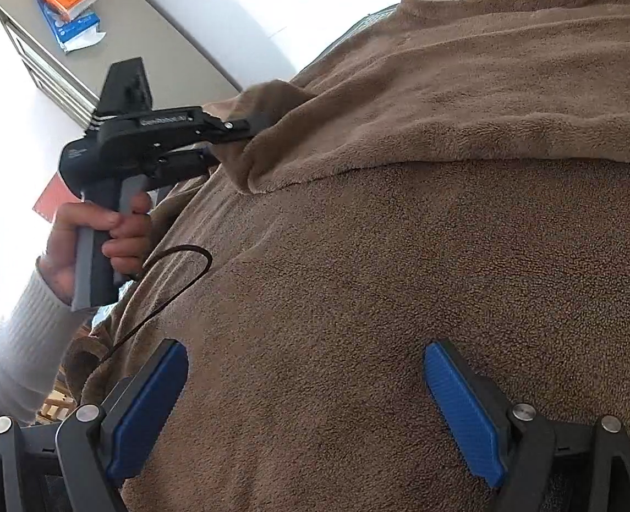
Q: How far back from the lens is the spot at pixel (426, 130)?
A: 17.3 cm
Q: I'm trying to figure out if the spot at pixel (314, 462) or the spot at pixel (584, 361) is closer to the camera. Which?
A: The spot at pixel (584, 361)
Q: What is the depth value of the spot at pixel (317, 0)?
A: 64.2 cm
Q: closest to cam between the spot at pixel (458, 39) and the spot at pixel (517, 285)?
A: The spot at pixel (517, 285)
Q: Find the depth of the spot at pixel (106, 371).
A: 25.3 cm
